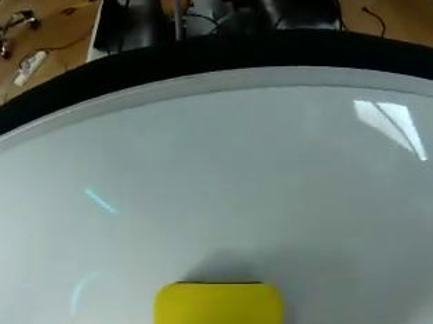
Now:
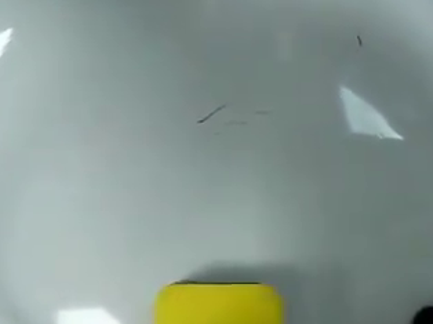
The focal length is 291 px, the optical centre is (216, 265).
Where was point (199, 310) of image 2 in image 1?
moved
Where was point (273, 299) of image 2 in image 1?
moved
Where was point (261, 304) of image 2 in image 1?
moved
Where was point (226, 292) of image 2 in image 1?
moved
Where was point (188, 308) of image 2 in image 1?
moved
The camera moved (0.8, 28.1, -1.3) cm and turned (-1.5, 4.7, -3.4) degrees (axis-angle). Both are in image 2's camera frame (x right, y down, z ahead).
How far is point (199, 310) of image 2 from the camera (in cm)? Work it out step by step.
In image 1: it moved, so can't triangulate
Depth by eye ≈ 10.8 cm
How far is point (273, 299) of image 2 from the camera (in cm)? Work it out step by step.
In image 1: it moved, so can't triangulate
Depth by eye ≈ 10.8 cm
